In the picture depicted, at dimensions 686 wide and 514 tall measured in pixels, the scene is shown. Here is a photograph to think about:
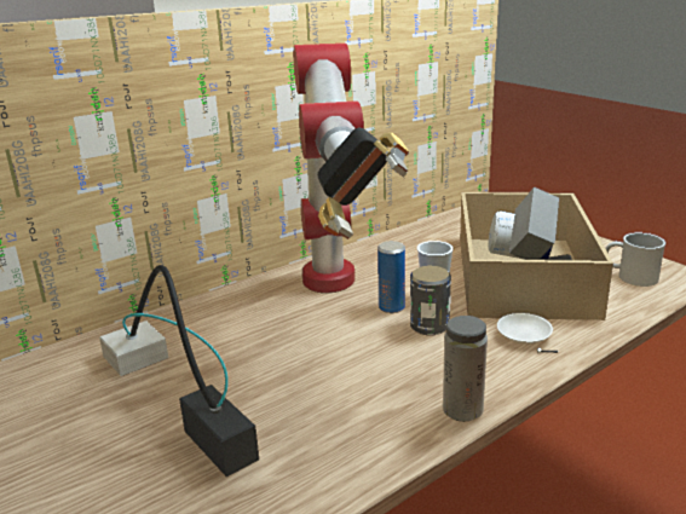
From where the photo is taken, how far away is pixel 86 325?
1305mm

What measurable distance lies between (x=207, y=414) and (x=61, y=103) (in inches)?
22.63

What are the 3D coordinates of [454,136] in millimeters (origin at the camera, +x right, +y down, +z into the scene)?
(287, -311, 1738)

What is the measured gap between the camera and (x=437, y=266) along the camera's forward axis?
125.0 cm

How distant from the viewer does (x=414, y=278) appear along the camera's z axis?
1212 millimetres

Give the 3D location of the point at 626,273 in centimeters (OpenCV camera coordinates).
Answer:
(59.2, 3.6, 139.0)

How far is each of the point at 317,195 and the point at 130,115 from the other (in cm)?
36.3

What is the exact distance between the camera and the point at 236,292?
4.698 ft

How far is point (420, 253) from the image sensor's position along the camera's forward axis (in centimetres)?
131.1

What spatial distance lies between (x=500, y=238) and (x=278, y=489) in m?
0.700

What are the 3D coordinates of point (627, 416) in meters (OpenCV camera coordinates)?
(0.844, 0.475, 1.976)

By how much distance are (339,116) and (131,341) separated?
0.522 meters

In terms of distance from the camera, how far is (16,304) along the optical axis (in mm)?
1216

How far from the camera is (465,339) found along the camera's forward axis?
3.120 ft

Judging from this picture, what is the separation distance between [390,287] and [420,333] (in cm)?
11.0

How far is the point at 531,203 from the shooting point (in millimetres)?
1299

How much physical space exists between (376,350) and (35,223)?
2.019ft

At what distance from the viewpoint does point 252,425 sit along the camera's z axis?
3.070 feet
